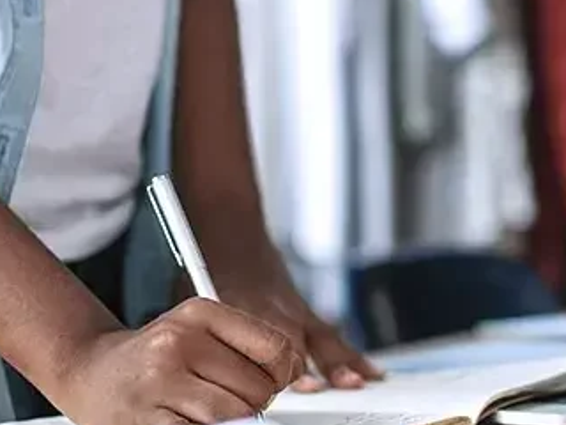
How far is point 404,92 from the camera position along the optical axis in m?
2.53

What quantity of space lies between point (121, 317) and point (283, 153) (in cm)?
144

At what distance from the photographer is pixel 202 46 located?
3.71 feet

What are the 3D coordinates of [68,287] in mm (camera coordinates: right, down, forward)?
(-93, 33, 759)

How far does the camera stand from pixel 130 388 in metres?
0.71

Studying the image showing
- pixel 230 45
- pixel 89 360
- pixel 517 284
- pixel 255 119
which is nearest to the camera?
pixel 89 360

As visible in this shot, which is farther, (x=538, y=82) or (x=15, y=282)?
(x=538, y=82)

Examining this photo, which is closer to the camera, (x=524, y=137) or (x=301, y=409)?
(x=301, y=409)

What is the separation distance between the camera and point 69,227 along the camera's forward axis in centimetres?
101

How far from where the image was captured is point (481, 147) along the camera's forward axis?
2542mm

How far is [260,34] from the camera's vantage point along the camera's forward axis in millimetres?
2471

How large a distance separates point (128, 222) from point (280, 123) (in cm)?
143

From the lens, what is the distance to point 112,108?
103cm

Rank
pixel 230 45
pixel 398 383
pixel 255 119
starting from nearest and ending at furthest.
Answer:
pixel 398 383, pixel 230 45, pixel 255 119

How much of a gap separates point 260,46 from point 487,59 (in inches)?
13.6

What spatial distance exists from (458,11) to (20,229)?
1.77 metres

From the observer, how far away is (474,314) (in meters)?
1.57

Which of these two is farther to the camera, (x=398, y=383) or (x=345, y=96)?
(x=345, y=96)

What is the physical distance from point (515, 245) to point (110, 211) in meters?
1.62

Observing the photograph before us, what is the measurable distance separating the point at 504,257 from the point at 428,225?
93cm

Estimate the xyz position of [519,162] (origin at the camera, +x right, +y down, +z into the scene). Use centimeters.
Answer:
(35, -7, 256)

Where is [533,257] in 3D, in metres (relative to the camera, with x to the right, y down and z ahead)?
(0.38, 0.07, 2.60)

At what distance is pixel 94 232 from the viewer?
3.38ft
